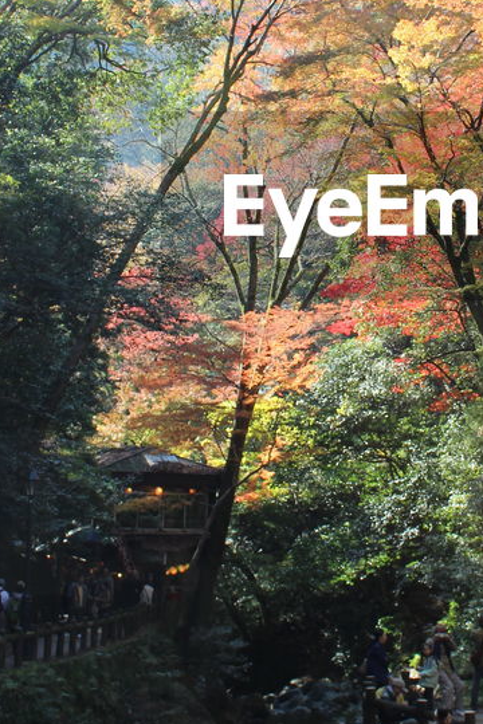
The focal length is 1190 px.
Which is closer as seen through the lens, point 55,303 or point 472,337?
point 55,303

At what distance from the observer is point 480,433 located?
79.1 ft

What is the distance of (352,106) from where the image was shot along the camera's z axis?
82.2 ft

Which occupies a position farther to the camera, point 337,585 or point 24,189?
point 337,585

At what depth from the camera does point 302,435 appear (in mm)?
28279

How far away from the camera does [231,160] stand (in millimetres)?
28043

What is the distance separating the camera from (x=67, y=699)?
2020 centimetres

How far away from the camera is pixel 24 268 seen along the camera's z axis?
21.4 meters

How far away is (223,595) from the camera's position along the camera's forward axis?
3045 cm

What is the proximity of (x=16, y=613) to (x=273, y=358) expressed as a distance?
654 centimetres

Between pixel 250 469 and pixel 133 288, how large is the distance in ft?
21.9

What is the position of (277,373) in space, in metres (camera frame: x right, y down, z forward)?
(0.72, 0.21, 24.22)

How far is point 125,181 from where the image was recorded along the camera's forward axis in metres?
36.4

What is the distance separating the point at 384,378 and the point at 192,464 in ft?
17.0

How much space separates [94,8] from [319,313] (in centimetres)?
810

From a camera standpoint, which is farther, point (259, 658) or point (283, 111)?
point (259, 658)

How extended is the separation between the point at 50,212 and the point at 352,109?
7.11 metres

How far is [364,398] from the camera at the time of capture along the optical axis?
93.2 feet

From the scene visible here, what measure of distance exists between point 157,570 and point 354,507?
15.7ft

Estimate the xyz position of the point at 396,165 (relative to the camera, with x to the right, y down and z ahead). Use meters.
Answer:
(3.34, -4.23, 25.34)

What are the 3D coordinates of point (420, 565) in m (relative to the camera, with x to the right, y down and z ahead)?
(3.82, 4.26, 25.87)
